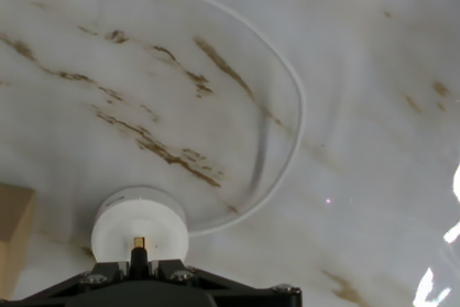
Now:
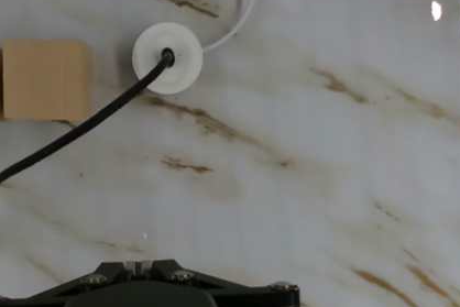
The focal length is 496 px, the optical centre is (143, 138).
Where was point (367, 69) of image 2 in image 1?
[394, 284]
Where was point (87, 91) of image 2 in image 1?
[18, 266]
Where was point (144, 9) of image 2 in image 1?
[120, 158]
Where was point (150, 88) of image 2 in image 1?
hidden
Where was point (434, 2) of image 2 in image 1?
out of view
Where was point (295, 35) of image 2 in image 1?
[316, 229]
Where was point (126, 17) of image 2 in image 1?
[92, 163]
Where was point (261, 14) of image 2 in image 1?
[278, 196]
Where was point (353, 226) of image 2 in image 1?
out of view
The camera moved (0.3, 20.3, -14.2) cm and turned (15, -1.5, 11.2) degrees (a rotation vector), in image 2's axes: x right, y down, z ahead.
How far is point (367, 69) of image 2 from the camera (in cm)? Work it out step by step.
In image 1: (394, 284)
Lens distortion: small
With the camera's turn undone = (394, 284) rotated by (-15, 1.5, -11.2) degrees = (479, 380)
Shift in y = 380 - 69 = 311 px
Pixels from centre = 380 - 138 = 242 px
Depth = (focal length * move down - pixels from centre * move ahead) / shift = (496 * 20.3 - 242 * (-14.2)) / 311 = (10068.8 - (-3436.4)) / 311 = 13505.2 / 311 = 43.4 cm
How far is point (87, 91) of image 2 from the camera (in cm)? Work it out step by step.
In image 1: (18, 266)
Lens distortion: small
With the camera's turn undone = (18, 266) rotated by (-15, 1.5, -11.2) degrees = (62, 441)
Shift in y = 441 - 91 = 350 px
Pixels from centre = 441 - 138 = 303 px
Depth = (focal length * move down - pixels from centre * move ahead) / shift = (496 * 20.3 - 303 * (-14.2)) / 350 = (10068.8 - (-4302.6)) / 350 = 14371.4 / 350 = 41.1 cm
